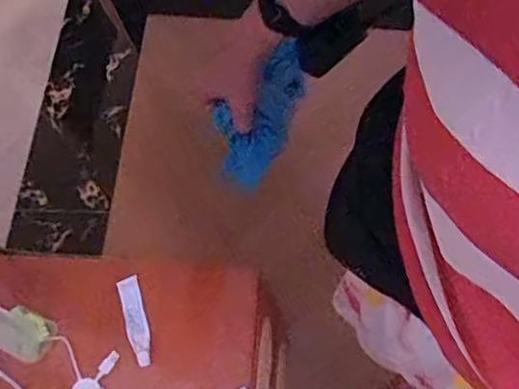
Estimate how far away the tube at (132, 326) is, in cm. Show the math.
Edges: (126, 277), (146, 367)
Physical size ≈ 12.3 cm
Size in the image = √((146 − 126)² + (367 − 277)²) = 92 px
Focal length ≈ 630 px
Depth = focal length × physical size ÷ size in the image = 630 × 12.3 ÷ 92 = 84.2 cm
